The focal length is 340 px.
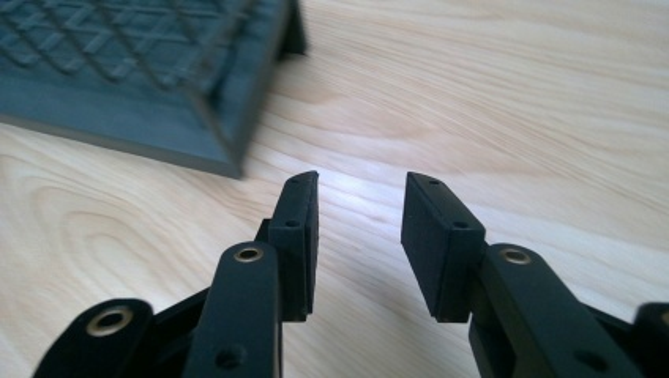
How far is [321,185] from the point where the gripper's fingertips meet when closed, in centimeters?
4.8

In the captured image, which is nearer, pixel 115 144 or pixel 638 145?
pixel 638 145

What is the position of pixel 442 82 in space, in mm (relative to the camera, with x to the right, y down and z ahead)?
(57, -56, 180)

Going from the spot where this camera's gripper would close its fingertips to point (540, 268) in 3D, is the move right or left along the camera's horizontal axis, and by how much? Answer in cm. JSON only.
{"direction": "right", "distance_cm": 3.1}

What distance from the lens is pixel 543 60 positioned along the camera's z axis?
0.180 meters

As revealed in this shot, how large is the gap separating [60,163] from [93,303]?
8.9cm

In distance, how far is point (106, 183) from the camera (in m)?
0.172

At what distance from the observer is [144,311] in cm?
5.7

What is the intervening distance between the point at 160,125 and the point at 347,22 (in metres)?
0.132

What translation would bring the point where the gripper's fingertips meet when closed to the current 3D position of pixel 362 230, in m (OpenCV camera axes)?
(0.003, 0.011, 0.031)

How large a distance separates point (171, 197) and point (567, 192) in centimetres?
17.5

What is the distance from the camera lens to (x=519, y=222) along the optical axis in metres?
0.136

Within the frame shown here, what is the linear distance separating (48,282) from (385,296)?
0.474 feet

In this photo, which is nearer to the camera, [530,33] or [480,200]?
[480,200]

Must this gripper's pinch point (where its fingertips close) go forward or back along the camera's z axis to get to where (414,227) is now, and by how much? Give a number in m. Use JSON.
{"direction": "back", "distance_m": 0.019}

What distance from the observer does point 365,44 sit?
0.204 meters

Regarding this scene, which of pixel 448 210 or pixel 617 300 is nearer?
pixel 448 210

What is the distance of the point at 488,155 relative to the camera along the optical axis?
0.506 feet

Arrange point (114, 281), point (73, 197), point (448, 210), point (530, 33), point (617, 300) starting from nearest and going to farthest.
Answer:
point (448, 210) < point (617, 300) < point (114, 281) < point (73, 197) < point (530, 33)

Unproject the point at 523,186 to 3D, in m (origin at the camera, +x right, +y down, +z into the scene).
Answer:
(0.080, -0.001, 0.144)

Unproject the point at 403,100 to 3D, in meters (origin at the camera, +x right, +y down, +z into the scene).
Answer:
(0.036, -0.046, 0.178)

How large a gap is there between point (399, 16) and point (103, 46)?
0.560 feet

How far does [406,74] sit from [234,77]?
9.1cm

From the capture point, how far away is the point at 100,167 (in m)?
0.178

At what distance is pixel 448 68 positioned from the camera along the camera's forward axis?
0.185 m

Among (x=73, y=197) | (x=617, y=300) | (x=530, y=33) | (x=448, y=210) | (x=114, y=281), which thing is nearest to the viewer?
(x=448, y=210)

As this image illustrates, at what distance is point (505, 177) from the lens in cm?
14.7
